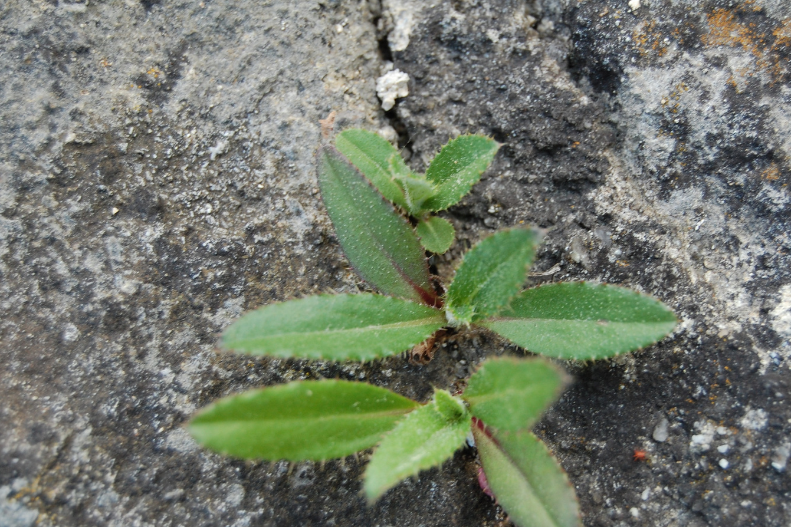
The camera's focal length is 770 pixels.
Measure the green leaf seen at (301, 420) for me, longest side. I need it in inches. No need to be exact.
~1 in.
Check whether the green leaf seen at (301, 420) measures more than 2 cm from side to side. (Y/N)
N.
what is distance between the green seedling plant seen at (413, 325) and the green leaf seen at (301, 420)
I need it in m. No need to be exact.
~0.02 m.
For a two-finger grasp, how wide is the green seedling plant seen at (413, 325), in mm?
~54 mm.
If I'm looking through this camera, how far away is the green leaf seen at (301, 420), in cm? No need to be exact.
~9 cm.
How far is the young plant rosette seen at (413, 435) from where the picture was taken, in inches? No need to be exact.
~4 in.
